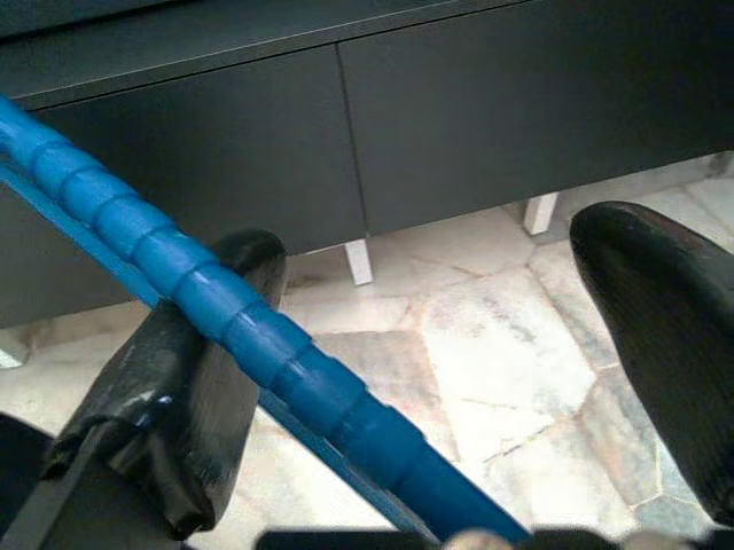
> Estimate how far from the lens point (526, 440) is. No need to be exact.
30 in
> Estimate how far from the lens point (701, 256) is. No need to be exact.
3 in
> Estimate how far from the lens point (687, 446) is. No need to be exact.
3 in
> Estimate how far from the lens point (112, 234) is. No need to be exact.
3 in
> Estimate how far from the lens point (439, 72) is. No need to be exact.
22 in
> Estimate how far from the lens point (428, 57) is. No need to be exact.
21 in
